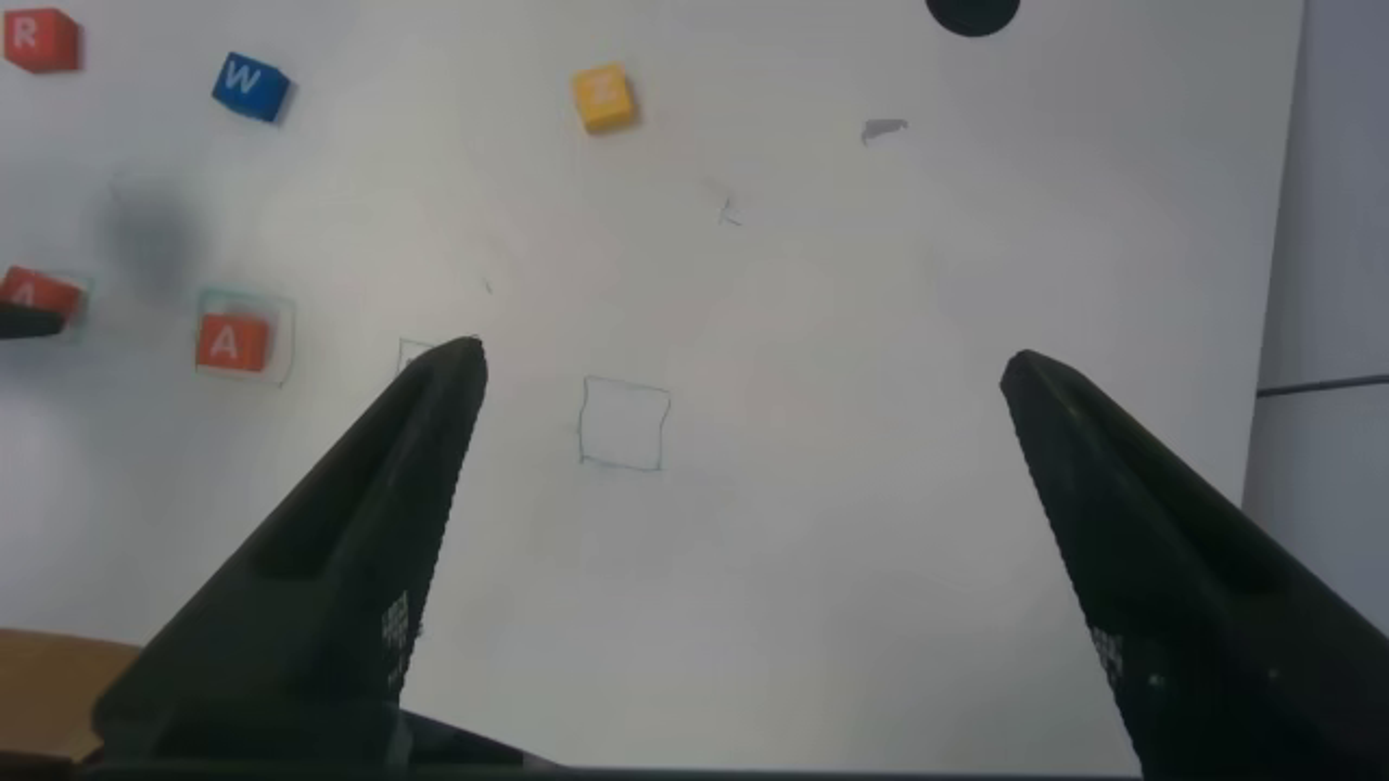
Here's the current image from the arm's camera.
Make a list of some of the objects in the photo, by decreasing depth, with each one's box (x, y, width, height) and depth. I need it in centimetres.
- blue letter block: [213, 52, 78, 69], 40.5 cm
- yellow block: [573, 63, 63, 72], 40.5 cm
- orange letter block: [197, 315, 72, 56], 39.6 cm

